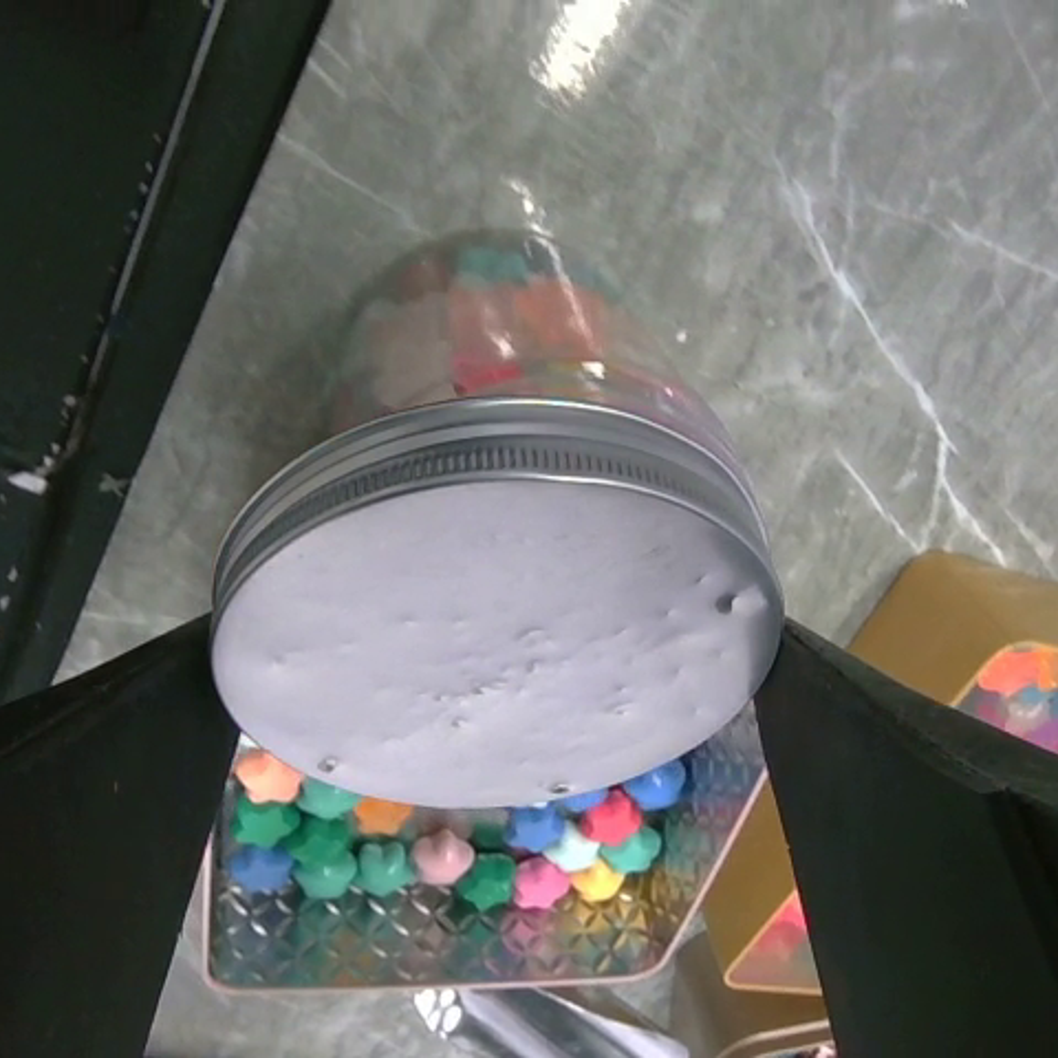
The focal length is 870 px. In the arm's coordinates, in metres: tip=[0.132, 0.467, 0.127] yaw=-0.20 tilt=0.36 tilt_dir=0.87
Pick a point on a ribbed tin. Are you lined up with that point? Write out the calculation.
Ribbed tin: at (358, 937)
Where the gripper would land: (497, 633)
Offset right in the image: about -0.048 m
Offset up in the image: about -0.213 m
Image right, in the arm's axes = (cos(yaw), sin(yaw)) = (cos(-0.20), sin(-0.20)) = (0.980, -0.199)
Image up, in the arm's axes = (-sin(yaw), cos(yaw)) = (0.199, 0.980)
Move = offset right * image right + offset up * image up = -0.048 * (0.980, -0.199) + (-0.213) * (0.199, 0.980) = (-0.089, -0.199) m
Goal = tip + move = (0.132, 0.467) + (-0.089, -0.199) = (0.043, 0.268) m
Length of the move = sqrt((-0.089)^2 + (-0.199)^2) = 0.218 m
Lined up (within 0.02 m)? 0.218 >= 0.02, so no
